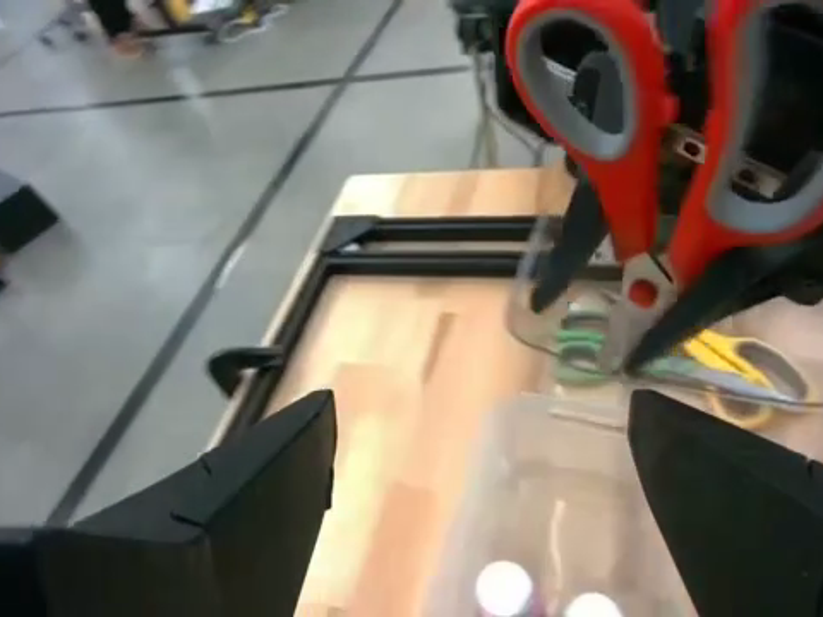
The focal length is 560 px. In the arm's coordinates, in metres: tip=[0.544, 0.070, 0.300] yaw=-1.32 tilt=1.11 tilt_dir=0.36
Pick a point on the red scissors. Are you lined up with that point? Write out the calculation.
Red scissors: pixel (726, 221)
Where the gripper would land if it went straight down: below the picture
Error right in the picture ≈ 0.064 m
Error up in the picture ≈ 0.053 m
Picture right, in the arm's axes = (cos(yaw), sin(yaw)) = (cos(-1.32), sin(-1.32)) = (0.248, -0.969)
Picture up, in the arm's axes = (-sin(yaw), cos(yaw)) = (0.969, 0.248)
Move = error right · picture right + error up · picture up = 0.064 · (0.248, -0.969) + 0.053 · (0.969, 0.248) = (0.067, -0.049) m
Goal = tip + move = (0.544, 0.070) + (0.067, -0.049) = (0.611, 0.021) m
Length of the move = √(0.067² + (-0.049)²) = 0.083 m
Lined up (within 0.02 m)? 0.083 ≥ 0.02, so no
